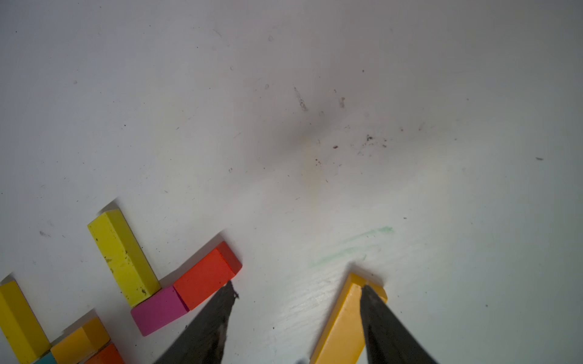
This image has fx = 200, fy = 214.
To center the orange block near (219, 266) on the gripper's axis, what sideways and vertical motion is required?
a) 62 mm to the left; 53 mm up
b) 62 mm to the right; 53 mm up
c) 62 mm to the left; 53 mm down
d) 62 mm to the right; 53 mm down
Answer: c
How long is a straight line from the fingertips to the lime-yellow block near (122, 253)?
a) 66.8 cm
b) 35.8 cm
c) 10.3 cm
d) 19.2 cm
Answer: d
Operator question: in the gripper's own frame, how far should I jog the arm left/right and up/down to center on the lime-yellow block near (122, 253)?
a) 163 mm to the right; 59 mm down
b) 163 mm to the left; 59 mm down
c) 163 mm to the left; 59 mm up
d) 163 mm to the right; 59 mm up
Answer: b
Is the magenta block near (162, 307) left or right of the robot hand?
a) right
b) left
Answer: b
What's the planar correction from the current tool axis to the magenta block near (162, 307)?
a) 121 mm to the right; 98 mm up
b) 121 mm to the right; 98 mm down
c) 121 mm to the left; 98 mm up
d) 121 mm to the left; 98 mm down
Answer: d
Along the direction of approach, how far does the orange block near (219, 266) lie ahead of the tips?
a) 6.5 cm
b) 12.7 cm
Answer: a
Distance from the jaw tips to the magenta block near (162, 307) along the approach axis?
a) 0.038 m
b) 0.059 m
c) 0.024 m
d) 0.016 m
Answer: b
